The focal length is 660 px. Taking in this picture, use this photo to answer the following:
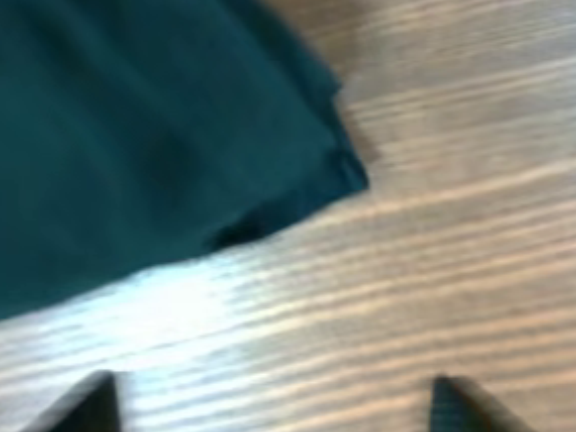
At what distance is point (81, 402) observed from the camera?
81 mm

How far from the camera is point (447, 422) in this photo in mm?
83

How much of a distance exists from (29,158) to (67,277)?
0.130 feet

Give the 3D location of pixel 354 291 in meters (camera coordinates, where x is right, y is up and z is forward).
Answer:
(0.019, -0.021, 0.186)

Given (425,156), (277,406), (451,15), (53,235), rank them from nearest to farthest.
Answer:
(451,15) < (425,156) < (53,235) < (277,406)

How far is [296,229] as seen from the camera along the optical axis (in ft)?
0.57

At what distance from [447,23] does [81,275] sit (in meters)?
0.12

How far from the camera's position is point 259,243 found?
17.8 cm

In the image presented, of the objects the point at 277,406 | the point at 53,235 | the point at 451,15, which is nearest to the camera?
the point at 451,15

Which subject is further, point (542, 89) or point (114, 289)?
point (114, 289)

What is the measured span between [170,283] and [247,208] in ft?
0.12

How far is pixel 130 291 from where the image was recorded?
0.19 metres

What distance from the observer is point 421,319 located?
19.0 cm

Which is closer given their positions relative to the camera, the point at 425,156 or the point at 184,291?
the point at 425,156

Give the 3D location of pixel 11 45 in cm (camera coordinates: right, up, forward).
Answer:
(-6.4, 4.0, 14.8)

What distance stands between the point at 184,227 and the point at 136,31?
5.3cm

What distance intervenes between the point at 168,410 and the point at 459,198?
0.12 metres

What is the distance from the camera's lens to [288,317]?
19.4cm

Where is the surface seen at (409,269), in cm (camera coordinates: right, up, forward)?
(3.3, -1.4, 18.0)

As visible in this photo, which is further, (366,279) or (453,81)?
(366,279)

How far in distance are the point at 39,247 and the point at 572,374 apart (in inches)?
6.29

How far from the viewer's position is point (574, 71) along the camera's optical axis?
14.4 cm

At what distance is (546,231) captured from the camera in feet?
0.56
